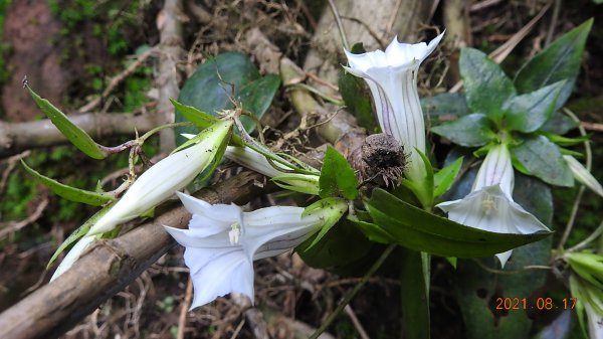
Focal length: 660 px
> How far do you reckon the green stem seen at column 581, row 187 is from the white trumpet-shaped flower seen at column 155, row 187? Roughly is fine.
I'd say 16 centimetres.
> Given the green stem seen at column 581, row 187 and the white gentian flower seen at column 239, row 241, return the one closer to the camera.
The white gentian flower is in front.
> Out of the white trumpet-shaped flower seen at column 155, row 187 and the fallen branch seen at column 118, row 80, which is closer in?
The white trumpet-shaped flower is the nearer one.
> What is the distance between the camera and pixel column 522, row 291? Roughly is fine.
22 centimetres or so.
